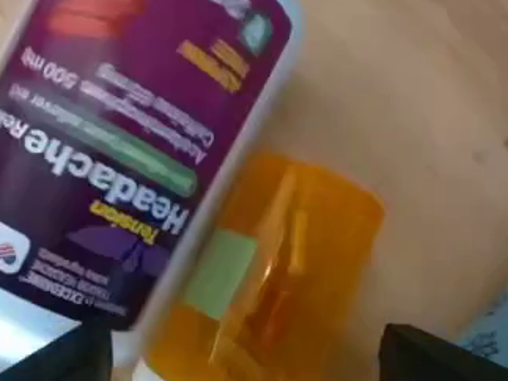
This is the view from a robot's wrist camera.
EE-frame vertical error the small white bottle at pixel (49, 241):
up: 19 millimetres
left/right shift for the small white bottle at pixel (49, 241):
left: 43 millimetres
